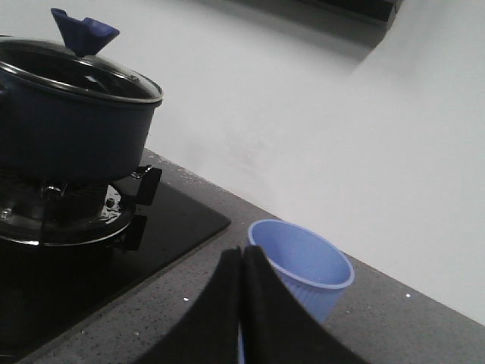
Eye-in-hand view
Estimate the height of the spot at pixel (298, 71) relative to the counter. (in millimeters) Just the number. 215
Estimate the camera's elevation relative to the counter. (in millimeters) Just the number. 233
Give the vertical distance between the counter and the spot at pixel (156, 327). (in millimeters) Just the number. 0
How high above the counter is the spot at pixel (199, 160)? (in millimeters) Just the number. 23
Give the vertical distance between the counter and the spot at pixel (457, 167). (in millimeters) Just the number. 182
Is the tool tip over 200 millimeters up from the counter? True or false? False.
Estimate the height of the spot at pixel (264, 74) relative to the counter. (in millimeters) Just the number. 192
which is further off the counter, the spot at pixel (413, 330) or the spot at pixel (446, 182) spot at pixel (446, 182)
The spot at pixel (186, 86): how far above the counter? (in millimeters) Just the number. 126
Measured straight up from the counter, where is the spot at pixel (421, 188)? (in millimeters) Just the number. 139
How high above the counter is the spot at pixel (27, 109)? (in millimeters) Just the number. 122
